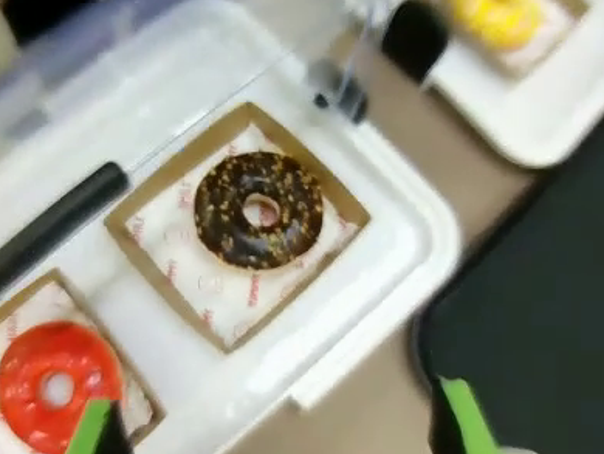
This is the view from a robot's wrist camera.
Operator: Based on this photo, what's the distance between the red donut @ column 58, row 388 and the black tray @ column 583, row 304? Answer in a sentence.
Robot: I'd say 41.8 centimeters.
Operator: What's the depth to the red donut @ column 58, row 388? Tell me briefly.
Robot: Roughly 34.4 centimeters from the viewpoint.
Operator: From pixel column 586, row 85, how far is pixel column 110, row 214? Tell me briefly.
Robot: Looks like 44.8 centimeters.
